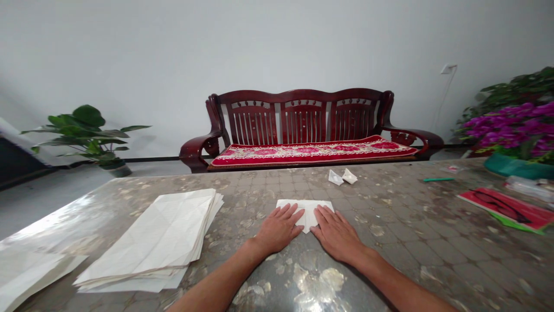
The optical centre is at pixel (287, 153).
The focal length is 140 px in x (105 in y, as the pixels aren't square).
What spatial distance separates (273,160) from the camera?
1.002 m

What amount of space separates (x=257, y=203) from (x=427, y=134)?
136.8 centimetres

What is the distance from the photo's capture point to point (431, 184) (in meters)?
0.545

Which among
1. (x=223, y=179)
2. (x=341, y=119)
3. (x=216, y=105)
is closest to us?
(x=223, y=179)

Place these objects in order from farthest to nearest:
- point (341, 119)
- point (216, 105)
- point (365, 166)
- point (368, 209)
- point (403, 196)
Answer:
point (341, 119) → point (216, 105) → point (365, 166) → point (403, 196) → point (368, 209)

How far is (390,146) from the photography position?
4.023 feet

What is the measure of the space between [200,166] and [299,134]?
94.0 cm

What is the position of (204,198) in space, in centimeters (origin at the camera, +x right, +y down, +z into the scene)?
(-27.4, 19.7, 45.1)

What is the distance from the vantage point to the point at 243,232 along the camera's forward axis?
36.8cm

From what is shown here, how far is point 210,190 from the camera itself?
477 millimetres

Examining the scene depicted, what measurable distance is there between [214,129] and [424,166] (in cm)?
154.5

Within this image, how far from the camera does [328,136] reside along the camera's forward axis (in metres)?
1.458

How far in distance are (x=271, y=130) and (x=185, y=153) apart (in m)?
0.763

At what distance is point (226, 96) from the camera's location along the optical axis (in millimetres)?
1214

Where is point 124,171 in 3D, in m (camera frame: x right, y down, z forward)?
(-1.881, 0.273, 1.571)

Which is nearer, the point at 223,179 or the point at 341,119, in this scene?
the point at 223,179

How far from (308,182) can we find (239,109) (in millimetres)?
1130

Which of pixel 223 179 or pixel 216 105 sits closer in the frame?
pixel 223 179

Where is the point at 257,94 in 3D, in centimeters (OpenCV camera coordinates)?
(-27.1, -71.6, 123.0)

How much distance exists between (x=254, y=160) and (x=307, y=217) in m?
0.691

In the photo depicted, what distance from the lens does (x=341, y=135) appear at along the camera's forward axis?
1.444 m

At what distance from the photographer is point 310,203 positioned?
0.453m

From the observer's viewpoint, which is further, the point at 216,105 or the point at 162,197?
the point at 216,105
